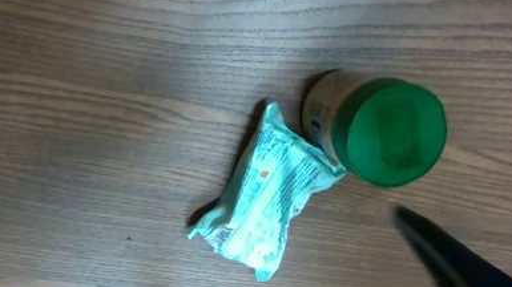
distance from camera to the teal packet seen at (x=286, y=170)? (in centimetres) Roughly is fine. 31 centimetres
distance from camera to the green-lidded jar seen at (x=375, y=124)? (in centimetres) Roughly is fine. 25 centimetres
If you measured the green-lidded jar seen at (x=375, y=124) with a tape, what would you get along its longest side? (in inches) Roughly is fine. 4 inches
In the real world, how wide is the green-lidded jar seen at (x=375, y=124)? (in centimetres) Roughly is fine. 6 centimetres
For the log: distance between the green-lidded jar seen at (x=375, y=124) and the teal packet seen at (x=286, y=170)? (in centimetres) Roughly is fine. 8 centimetres
